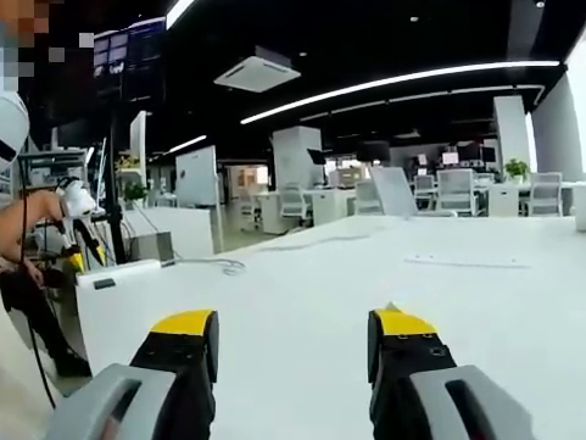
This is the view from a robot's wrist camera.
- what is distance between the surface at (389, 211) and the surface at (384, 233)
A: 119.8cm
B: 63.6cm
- B: 63.6cm
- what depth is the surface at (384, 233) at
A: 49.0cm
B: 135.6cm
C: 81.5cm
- C: 81.5cm
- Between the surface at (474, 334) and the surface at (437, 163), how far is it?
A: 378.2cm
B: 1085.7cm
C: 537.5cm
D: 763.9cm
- C: 537.5cm
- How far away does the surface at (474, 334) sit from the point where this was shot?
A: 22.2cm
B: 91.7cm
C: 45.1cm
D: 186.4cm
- A: 22.2cm
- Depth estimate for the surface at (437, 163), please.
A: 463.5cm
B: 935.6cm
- A: 463.5cm
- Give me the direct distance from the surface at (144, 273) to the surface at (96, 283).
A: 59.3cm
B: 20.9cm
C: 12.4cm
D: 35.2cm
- C: 12.4cm
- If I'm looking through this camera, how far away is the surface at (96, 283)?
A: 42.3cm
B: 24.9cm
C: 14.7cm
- A: 42.3cm
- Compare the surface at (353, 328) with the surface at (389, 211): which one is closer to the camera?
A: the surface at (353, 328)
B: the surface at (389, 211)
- A: the surface at (353, 328)
